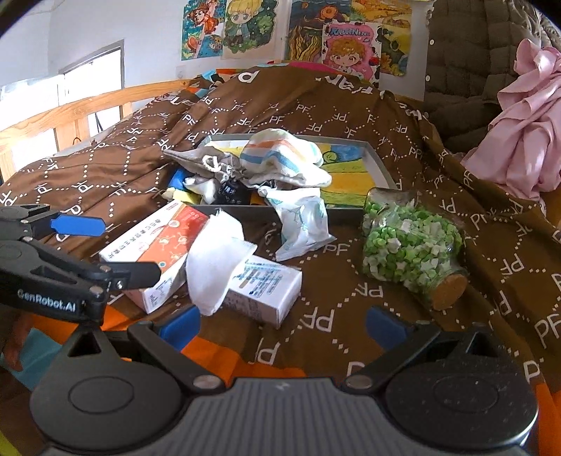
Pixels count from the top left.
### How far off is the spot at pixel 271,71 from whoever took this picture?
66.3 cm or so.

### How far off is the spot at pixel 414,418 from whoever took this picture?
3.9 cm or so.

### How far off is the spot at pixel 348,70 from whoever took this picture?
88.9 cm or so.

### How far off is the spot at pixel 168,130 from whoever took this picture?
57.0 cm or so.

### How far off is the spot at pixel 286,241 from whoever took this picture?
30.5 cm or so.

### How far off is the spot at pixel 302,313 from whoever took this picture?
24.5 cm or so.

